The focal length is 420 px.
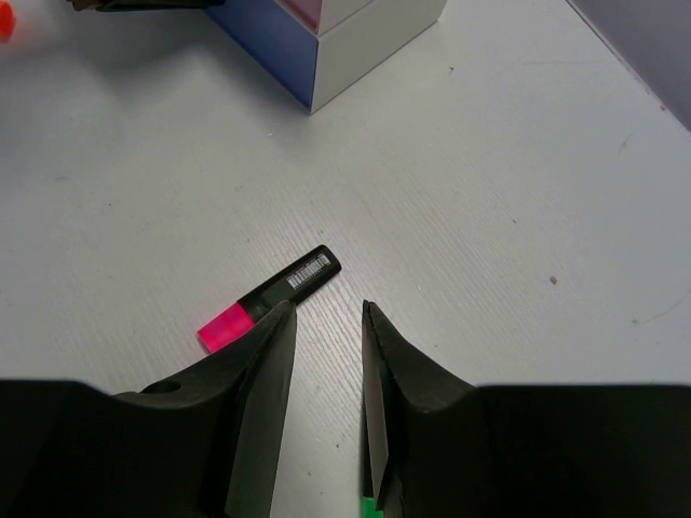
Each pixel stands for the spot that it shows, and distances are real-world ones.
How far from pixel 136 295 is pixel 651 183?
1.438ft

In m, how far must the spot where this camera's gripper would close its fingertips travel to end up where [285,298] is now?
0.138

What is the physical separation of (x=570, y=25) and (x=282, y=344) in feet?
1.544

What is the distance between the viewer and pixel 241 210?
0.313 m

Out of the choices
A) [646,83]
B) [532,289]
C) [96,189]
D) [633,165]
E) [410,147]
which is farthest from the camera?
[646,83]

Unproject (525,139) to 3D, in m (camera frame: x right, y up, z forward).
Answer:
(0.158, 0.111, 0.371)

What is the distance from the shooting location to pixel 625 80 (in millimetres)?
412

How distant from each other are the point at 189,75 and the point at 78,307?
199 millimetres

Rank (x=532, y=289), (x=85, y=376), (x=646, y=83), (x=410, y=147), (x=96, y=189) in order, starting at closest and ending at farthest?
(x=85, y=376), (x=96, y=189), (x=532, y=289), (x=410, y=147), (x=646, y=83)

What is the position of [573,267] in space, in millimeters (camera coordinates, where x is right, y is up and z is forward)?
(185, -1, 340)

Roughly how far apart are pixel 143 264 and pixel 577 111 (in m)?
0.396

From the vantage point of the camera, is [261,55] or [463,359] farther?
[261,55]

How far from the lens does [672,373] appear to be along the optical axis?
32.5 cm

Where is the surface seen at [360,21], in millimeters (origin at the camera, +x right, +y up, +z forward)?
(10, 173, 297)

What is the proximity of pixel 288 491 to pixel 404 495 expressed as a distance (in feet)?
0.735

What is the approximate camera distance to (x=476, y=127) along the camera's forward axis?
367mm

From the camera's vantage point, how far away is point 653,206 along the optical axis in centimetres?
37.0

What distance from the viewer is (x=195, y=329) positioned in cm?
28.3

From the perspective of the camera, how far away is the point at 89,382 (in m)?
0.264

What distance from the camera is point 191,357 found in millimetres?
277

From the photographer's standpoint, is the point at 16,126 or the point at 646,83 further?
the point at 646,83

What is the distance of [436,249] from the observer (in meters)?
0.326

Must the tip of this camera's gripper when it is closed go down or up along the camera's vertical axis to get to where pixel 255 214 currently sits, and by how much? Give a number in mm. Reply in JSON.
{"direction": "up", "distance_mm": 55}

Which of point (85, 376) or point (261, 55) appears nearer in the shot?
point (85, 376)

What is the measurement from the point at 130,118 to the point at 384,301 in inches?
9.43

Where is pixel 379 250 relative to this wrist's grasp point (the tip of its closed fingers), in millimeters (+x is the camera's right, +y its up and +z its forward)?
(32, 28, 170)

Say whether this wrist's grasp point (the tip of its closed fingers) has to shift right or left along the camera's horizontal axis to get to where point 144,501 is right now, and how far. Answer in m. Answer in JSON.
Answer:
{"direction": "left", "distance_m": 0.017}
